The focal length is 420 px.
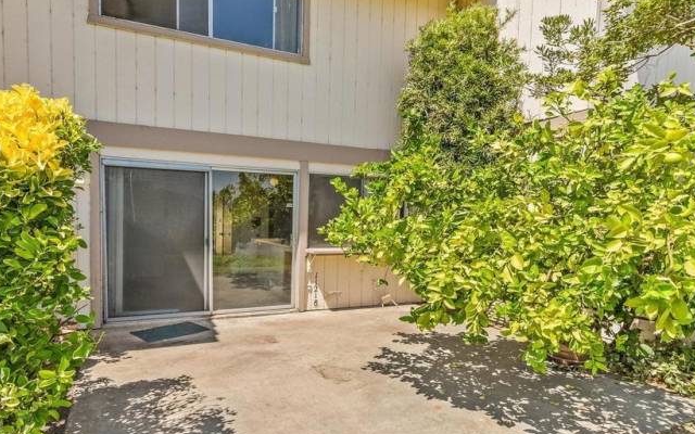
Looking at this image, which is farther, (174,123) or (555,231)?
(174,123)

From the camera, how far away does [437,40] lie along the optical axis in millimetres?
6736

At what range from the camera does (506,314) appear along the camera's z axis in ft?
9.87

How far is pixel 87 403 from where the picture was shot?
3.66 metres

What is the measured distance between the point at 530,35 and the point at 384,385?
232 inches

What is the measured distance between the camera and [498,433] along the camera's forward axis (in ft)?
11.8

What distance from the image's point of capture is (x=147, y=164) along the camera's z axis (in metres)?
5.62

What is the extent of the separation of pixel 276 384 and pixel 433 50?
5.42 metres

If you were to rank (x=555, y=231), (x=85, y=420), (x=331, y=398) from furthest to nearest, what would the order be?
(x=331, y=398)
(x=85, y=420)
(x=555, y=231)

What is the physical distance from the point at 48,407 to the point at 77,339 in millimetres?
324

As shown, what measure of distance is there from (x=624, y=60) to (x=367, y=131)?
12.3 feet

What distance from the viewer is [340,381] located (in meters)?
4.39

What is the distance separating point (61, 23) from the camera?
4.95 metres

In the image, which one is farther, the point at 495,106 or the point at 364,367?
the point at 495,106

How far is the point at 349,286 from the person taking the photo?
7.43m

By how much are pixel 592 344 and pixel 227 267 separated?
495 cm

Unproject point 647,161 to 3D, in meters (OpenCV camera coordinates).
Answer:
(1.67, -0.32, 2.43)

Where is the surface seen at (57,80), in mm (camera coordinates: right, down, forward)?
(-3656, -1715, 5002)

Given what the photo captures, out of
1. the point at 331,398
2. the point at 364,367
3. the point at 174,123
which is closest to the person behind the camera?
the point at 331,398

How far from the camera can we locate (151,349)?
4988 mm

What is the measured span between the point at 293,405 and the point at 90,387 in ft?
6.44

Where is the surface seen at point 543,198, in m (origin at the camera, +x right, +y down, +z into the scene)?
(1.40, -0.14, 3.10)

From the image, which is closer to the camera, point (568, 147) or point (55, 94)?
point (568, 147)
